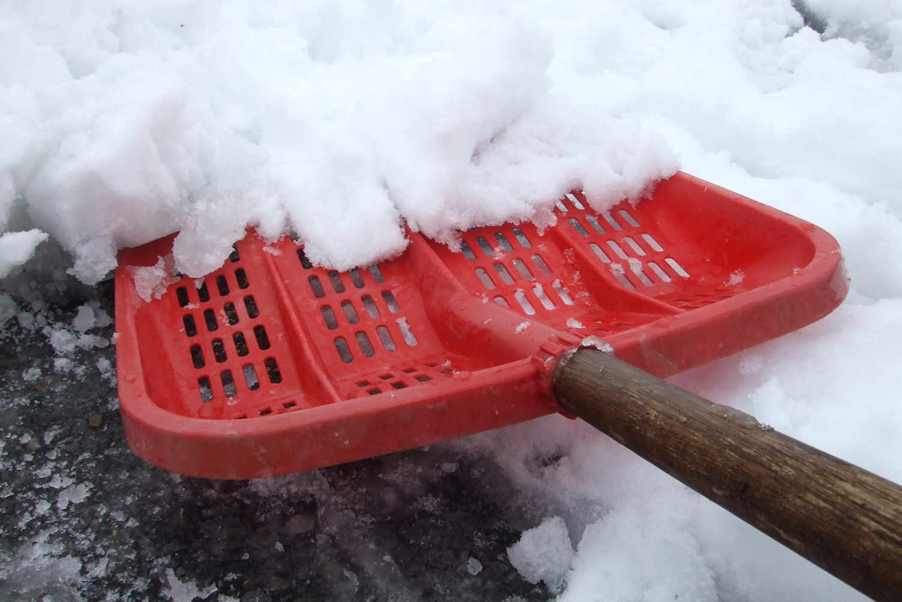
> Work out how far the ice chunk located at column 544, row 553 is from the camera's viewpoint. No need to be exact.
48 cm
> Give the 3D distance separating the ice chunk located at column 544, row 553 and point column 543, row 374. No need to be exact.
11 cm
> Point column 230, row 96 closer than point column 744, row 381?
no
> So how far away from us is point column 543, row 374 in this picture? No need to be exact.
46 cm
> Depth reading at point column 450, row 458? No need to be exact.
53 cm
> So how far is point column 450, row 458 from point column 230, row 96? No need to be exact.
37 cm
